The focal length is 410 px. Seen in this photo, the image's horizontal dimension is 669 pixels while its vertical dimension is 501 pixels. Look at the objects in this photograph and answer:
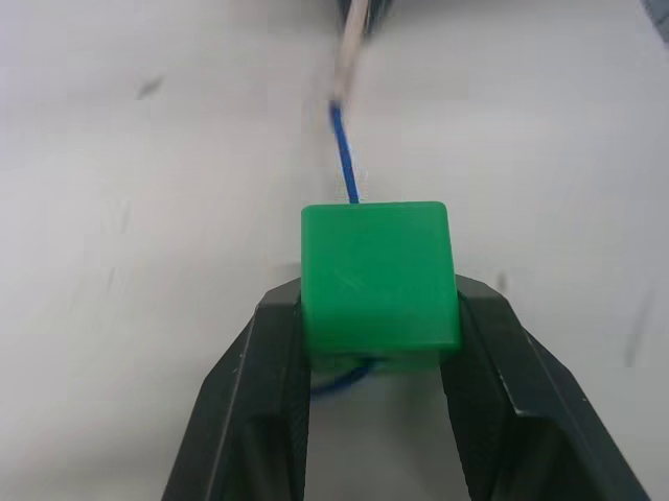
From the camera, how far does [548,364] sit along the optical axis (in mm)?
63

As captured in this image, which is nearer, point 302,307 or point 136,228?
point 302,307

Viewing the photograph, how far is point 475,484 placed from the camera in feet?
0.230

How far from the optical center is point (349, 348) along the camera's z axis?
0.073 meters

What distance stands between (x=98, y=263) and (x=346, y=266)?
8.0 cm

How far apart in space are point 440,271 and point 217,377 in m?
0.042

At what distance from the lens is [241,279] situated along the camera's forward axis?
0.111 m

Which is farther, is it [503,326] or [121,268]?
[121,268]

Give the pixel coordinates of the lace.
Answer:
(345, 157)

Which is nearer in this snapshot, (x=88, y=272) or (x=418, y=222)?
(x=418, y=222)

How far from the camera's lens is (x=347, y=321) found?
74mm

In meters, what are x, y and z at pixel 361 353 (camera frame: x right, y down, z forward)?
(0.005, 0.019, 0.074)

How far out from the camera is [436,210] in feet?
0.261

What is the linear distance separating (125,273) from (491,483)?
10.2cm

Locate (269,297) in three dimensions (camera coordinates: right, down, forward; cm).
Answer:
(-1.2, 0.9, 7.9)

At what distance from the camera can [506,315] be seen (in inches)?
2.74

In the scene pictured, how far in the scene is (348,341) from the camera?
7.3 centimetres

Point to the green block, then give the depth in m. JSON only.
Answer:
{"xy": [378, 273], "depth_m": 0.075}
